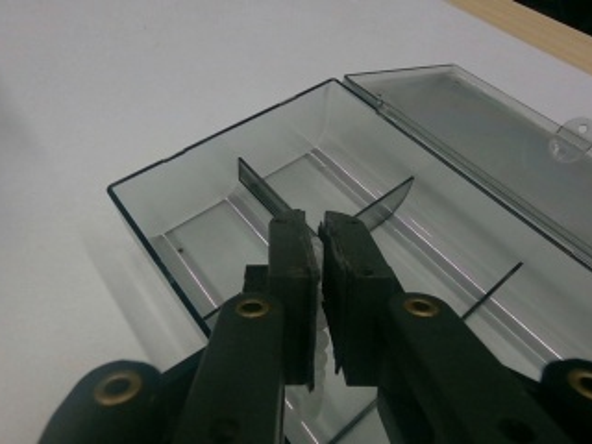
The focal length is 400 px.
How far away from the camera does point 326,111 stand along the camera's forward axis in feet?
0.715

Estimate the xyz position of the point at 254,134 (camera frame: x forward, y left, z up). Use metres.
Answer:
(0.190, 0.020, 0.042)

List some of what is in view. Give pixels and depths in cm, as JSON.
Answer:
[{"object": "thin divider", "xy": [271, 195], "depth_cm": 18.9}]

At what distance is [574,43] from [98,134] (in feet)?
1.265

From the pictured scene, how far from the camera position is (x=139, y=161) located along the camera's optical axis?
0.733 ft

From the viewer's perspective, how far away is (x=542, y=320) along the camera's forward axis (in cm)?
17.9

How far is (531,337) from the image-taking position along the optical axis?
6.85 inches

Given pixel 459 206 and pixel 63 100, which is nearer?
pixel 459 206

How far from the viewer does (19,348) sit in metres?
0.159

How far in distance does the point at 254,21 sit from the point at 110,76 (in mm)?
121

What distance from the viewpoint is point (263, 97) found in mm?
262

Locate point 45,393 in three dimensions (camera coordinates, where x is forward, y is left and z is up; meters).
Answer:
(0.150, 0.097, -0.066)

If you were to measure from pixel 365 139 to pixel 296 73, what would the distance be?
9.1 centimetres

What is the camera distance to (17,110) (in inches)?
9.59

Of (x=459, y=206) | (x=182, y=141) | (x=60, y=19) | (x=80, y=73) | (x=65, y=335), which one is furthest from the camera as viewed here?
(x=60, y=19)

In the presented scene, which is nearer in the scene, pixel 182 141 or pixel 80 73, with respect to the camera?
pixel 182 141

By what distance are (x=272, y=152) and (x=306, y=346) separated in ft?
0.472

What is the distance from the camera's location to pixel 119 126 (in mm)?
239
